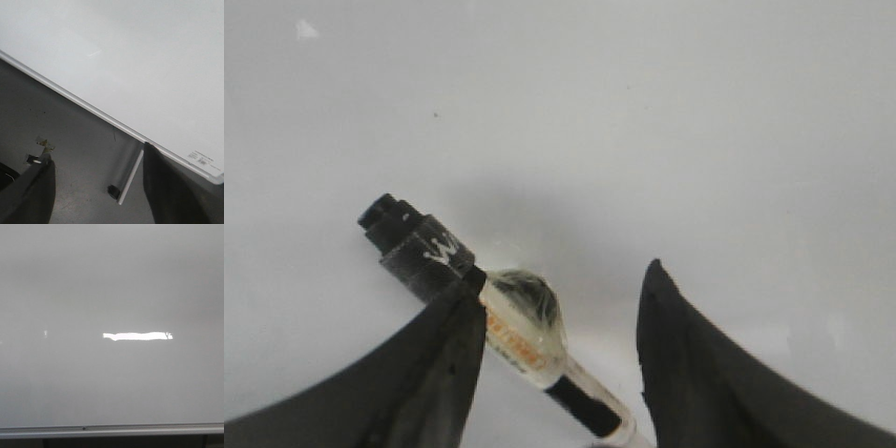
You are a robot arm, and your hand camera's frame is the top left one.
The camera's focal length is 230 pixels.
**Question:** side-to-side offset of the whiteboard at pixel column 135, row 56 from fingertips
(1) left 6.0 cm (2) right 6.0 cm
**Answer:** 2

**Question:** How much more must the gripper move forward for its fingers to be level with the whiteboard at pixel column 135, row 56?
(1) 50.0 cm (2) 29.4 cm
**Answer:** 2

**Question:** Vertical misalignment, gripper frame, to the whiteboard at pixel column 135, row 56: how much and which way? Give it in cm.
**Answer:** up 1.5 cm

